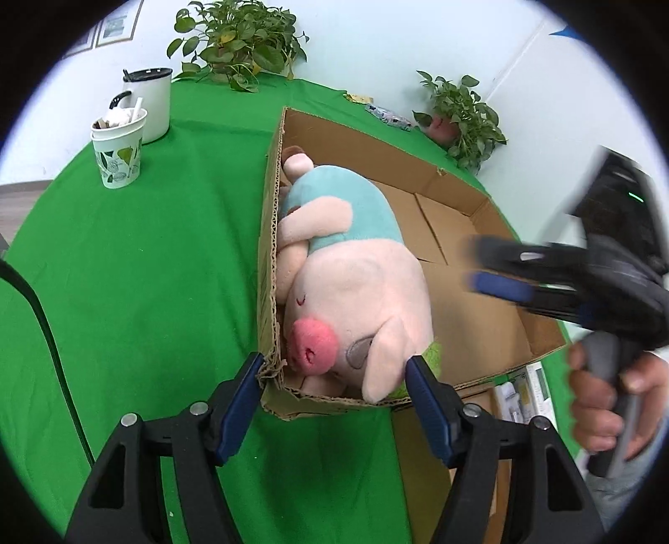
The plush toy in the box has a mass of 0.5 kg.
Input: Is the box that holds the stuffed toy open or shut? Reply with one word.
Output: Open
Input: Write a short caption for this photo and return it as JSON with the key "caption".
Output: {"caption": "A plush pig resting in a cardboard box on a green table"}
Input: Can you tell how far the cardboard box at (480, 334) is from the camera in meters?
Output: Estimated at 0.309 meters.
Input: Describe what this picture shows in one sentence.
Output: A plush pig lies in a cardboard box on a green-covered table, with black and blue gripper jaws in front, a hand holding another device at the right, and potted plants and cups farther back.
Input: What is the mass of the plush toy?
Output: The plush toy has a mass of 0.5 kg.
